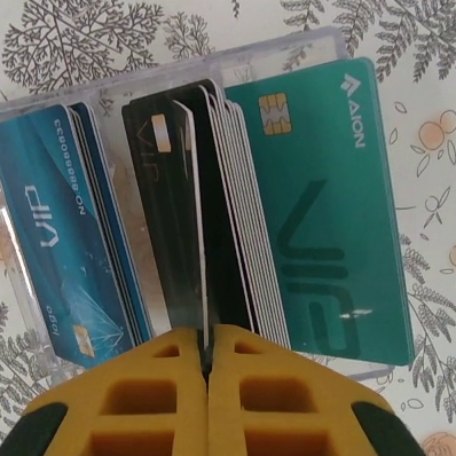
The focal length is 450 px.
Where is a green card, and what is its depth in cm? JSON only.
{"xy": [314, 124], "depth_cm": 11.8}
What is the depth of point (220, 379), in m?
0.069
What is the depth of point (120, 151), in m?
0.173
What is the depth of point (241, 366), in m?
0.073
